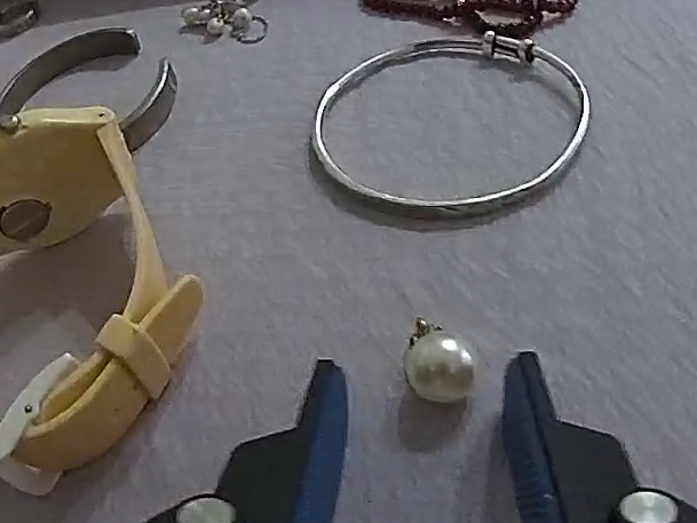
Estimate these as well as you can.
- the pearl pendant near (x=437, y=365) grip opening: 1.3 centimeters.
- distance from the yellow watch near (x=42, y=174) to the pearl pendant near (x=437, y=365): 9.7 centimeters.
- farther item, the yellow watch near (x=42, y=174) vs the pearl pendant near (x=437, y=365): The yellow watch.
